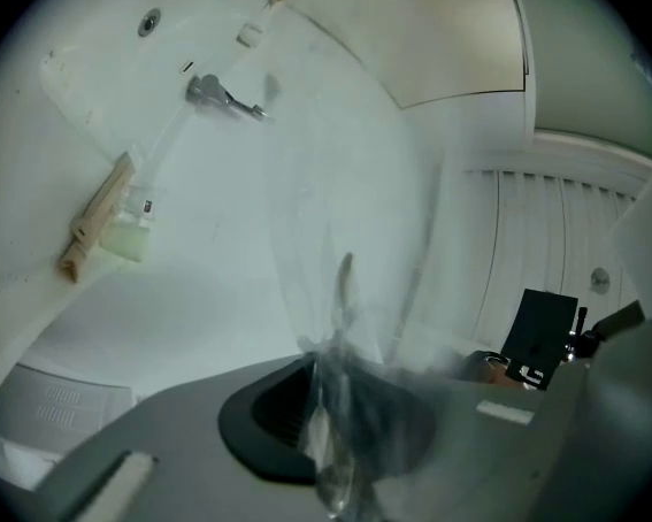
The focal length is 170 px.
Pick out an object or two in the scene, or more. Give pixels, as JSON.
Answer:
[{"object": "crumpled bag film", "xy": [346, 323]}]

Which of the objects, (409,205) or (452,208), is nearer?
(409,205)

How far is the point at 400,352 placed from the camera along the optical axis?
150.7 cm

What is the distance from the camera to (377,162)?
927mm

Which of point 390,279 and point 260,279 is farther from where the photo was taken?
point 390,279

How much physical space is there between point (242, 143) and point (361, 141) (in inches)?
24.53

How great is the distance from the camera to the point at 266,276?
59.0 centimetres

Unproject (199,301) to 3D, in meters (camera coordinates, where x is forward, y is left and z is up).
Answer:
(0.443, 0.380, -0.119)

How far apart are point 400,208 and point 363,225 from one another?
18.80 inches

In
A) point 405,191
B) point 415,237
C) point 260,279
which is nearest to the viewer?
point 260,279

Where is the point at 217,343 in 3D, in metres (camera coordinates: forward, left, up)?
(0.492, 0.366, -0.275)

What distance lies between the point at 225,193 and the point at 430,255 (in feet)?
5.69

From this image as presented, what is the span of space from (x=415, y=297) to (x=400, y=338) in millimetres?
436

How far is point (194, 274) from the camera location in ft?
1.40

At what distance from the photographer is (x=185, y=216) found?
0.39 meters

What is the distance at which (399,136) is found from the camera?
3.496 ft

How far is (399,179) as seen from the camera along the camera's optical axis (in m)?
1.13

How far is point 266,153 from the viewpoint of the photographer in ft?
1.68
